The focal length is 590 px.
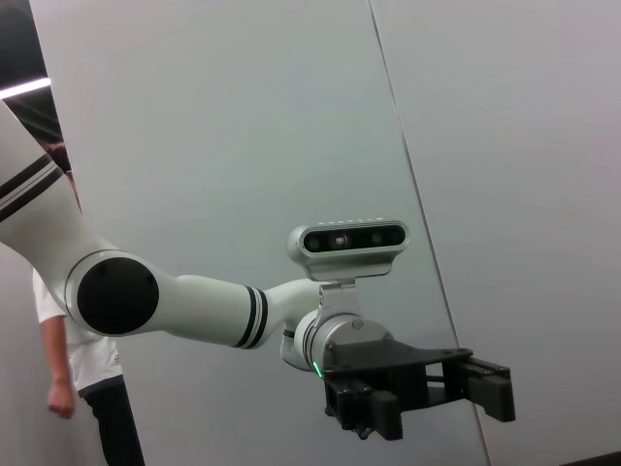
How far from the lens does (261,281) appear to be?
2.262 feet

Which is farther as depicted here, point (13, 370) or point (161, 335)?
point (13, 370)

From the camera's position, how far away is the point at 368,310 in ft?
2.26

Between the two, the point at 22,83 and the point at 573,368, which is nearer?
the point at 573,368

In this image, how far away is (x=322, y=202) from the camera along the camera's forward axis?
2.268ft

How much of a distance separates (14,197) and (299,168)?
353 millimetres

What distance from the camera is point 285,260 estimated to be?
690 millimetres

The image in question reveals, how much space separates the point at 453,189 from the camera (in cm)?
69.2

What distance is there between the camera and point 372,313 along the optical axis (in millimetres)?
689

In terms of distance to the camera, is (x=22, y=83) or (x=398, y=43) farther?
(x=22, y=83)

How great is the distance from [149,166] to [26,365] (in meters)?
1.60

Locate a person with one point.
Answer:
(77,388)

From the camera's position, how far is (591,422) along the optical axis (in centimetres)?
68.6

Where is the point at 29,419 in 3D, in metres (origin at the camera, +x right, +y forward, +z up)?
(-0.962, 1.987, -0.621)

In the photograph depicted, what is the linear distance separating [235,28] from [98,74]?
0.17 m

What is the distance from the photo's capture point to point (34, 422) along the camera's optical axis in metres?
1.99

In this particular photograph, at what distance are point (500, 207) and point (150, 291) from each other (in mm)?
431

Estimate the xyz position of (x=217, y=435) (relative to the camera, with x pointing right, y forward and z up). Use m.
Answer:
(-0.115, 0.689, -0.234)
